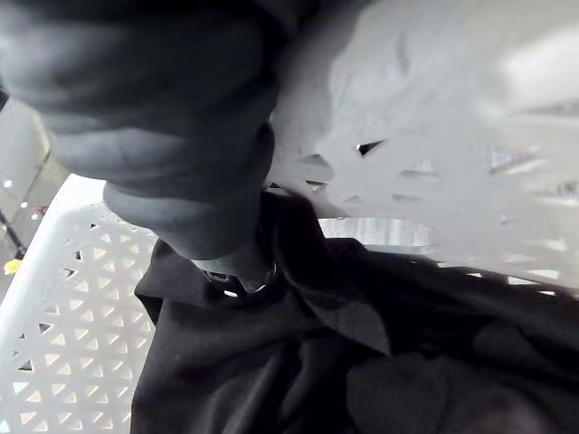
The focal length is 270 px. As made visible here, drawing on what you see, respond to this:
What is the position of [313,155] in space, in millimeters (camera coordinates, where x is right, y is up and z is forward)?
(8, 18, 68)

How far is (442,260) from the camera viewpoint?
0.264 ft

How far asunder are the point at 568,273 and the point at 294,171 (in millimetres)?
74

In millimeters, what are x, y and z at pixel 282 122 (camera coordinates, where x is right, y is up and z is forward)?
(0, 25, 64)

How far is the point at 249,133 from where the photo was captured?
56 mm

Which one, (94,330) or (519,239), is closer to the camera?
(519,239)

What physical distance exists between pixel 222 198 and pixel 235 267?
0.098 ft

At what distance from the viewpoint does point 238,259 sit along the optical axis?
0.081 metres

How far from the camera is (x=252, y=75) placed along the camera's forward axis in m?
0.050

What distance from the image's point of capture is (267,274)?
0.303 feet

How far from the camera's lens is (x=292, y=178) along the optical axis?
7.7 centimetres

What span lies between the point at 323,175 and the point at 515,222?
0.045 m

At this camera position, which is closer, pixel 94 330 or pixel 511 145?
pixel 511 145

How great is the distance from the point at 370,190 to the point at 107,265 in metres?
0.173

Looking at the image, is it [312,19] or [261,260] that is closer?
[312,19]

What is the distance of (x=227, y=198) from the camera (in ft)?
0.200

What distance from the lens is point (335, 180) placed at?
0.236 ft

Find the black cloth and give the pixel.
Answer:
(299,380)
